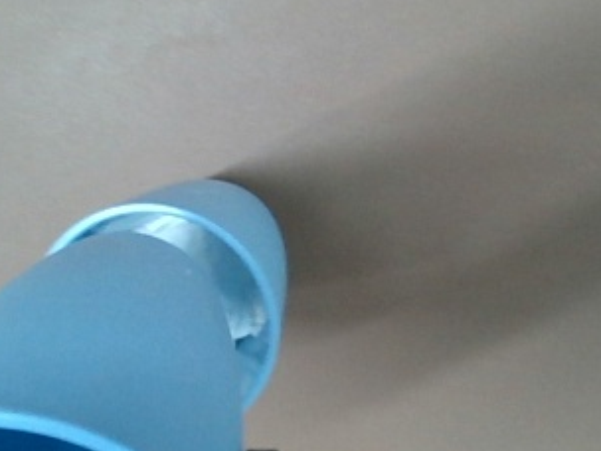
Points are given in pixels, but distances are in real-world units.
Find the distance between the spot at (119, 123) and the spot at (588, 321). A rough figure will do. 22 cm.
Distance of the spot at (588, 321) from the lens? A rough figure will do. 33 cm.
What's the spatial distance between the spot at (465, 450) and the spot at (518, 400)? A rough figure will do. 3 cm.
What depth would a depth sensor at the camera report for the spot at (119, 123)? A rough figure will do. 33 cm.
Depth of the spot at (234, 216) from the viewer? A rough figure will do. 27 cm.
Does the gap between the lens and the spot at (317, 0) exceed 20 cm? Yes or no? Yes.
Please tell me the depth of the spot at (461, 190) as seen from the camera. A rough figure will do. 33 cm.
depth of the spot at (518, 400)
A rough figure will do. 35 cm.
